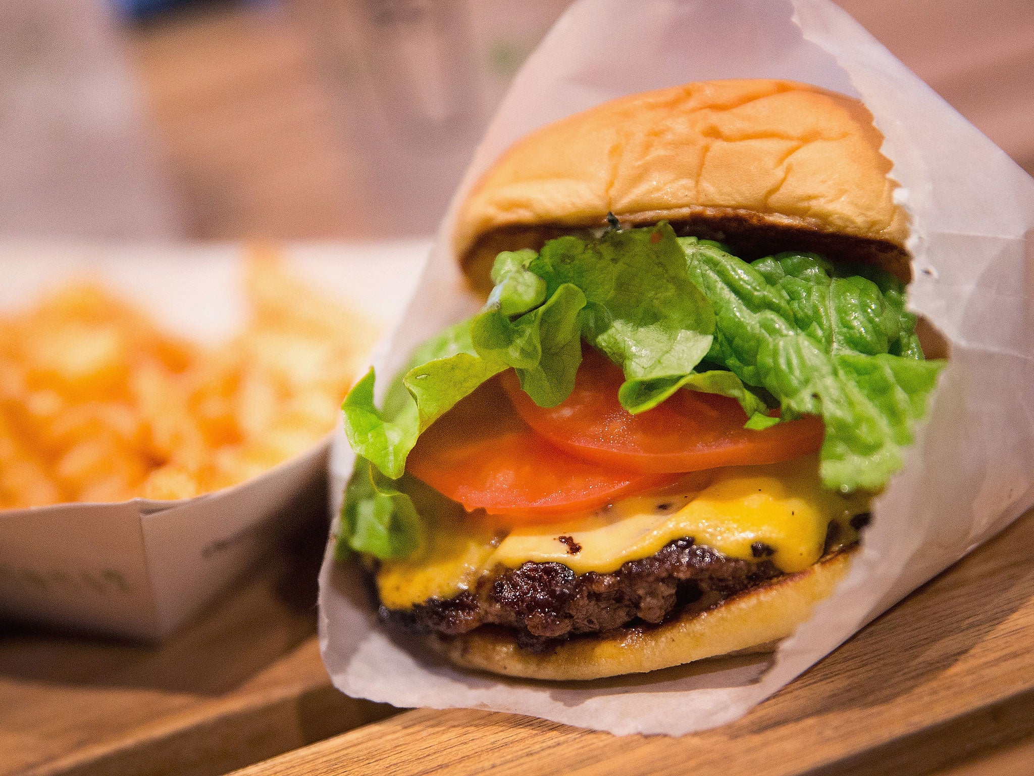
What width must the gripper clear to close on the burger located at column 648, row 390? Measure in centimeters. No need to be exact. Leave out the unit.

9

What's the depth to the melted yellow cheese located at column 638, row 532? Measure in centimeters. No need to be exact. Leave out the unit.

21

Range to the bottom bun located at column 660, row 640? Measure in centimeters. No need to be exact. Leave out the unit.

22

